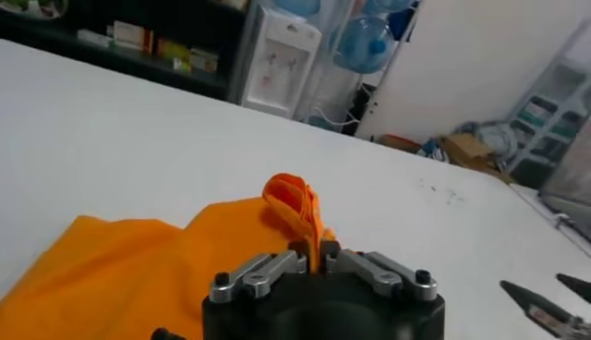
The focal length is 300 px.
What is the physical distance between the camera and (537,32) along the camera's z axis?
6.682 ft

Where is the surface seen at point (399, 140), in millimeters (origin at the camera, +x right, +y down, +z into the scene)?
(780, -246, 2339)

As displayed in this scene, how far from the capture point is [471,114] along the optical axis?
2.345m

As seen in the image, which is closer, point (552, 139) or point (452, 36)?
point (452, 36)

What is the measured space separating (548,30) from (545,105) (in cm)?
56.2

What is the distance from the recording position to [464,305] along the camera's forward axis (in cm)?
38.7

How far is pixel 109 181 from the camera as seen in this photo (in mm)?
345

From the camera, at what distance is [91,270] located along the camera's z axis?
251mm

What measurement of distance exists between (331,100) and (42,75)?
176.6 cm

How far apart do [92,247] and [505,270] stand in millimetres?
574

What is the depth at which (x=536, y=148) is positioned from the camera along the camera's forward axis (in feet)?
7.889

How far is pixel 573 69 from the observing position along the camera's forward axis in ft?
7.313

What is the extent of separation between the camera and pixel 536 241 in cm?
61.9

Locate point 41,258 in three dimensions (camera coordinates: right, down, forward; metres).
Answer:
(-0.212, 0.070, 0.248)

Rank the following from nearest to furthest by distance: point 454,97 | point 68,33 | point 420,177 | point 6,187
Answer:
point 6,187, point 420,177, point 68,33, point 454,97

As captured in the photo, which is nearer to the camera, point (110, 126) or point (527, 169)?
point (110, 126)

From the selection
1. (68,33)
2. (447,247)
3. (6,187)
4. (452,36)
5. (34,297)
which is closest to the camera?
(34,297)

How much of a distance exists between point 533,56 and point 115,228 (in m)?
2.763

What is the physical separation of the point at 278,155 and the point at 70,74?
0.374 meters

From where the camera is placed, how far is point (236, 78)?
5.483 feet

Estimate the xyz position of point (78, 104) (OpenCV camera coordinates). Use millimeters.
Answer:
(-323, -100, 442)

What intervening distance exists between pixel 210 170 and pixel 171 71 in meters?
1.302

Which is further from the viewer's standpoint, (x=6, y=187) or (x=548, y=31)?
(x=548, y=31)
